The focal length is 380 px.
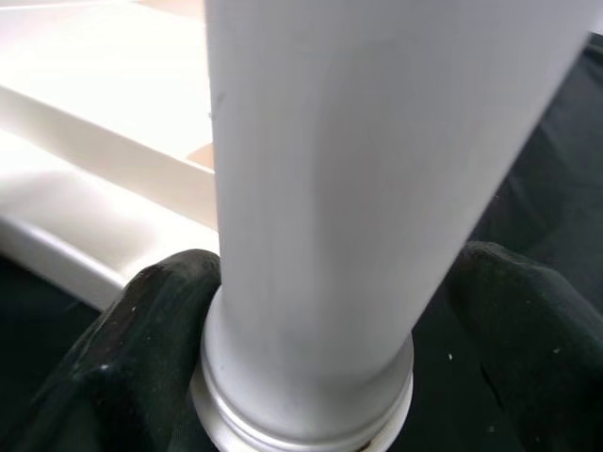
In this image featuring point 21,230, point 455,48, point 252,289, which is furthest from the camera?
point 21,230

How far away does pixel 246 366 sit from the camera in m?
0.066

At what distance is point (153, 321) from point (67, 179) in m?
0.159

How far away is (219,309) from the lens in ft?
0.233

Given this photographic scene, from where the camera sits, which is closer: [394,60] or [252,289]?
[394,60]

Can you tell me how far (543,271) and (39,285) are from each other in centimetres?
15.8

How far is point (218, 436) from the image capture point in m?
0.071

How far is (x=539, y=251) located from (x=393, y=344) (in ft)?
0.485

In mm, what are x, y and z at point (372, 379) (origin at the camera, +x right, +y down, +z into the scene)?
(12, 26, 64)

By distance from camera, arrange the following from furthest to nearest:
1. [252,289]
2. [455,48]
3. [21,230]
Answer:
[21,230] → [252,289] → [455,48]

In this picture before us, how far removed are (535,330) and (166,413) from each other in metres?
0.062

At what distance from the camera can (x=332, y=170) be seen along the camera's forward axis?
0.144 feet

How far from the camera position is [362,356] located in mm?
59

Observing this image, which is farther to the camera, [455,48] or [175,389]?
[175,389]

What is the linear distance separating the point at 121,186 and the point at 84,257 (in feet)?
0.211

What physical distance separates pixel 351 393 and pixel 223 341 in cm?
2.4

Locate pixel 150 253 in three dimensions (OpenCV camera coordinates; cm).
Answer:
(-6.4, 1.4, 16.3)

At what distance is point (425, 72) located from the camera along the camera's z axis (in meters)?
0.037

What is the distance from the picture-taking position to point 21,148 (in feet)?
0.635

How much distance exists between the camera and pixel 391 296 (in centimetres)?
5.3

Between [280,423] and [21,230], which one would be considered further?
[21,230]

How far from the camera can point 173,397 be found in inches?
2.45

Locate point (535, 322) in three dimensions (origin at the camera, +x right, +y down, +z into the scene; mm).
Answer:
(39, 17, 64)
